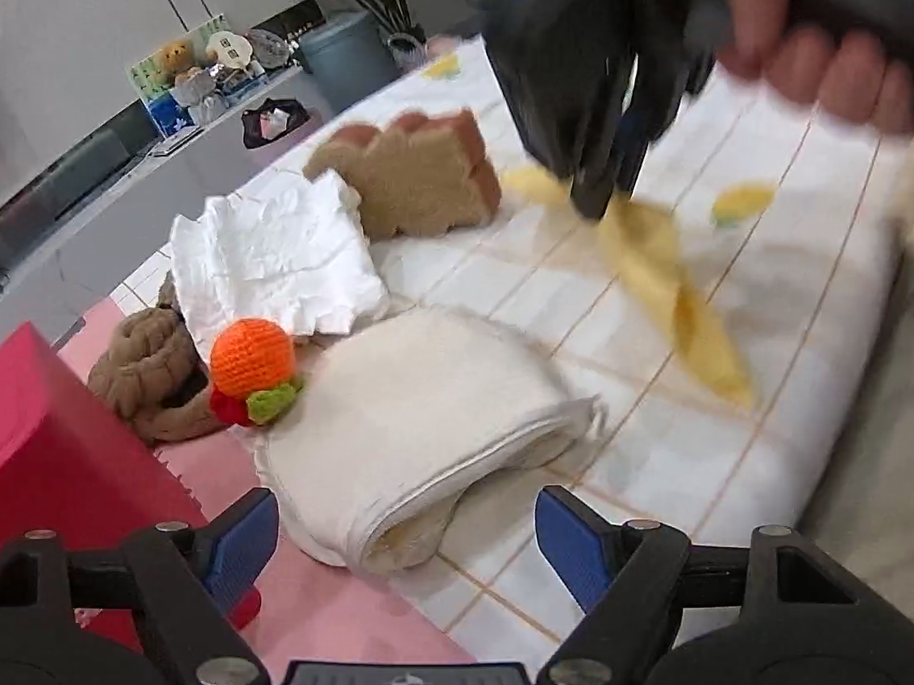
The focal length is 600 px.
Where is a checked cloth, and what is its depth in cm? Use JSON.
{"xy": [799, 334], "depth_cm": 19.7}
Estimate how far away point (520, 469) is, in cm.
21.1
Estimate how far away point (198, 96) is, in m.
1.67
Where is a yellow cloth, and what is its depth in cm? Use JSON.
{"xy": [670, 293], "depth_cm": 22.5}
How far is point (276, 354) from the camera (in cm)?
27.6
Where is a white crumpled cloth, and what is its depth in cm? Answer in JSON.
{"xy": [275, 261], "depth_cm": 33.9}
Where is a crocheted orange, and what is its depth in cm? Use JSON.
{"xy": [252, 358], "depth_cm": 26.9}
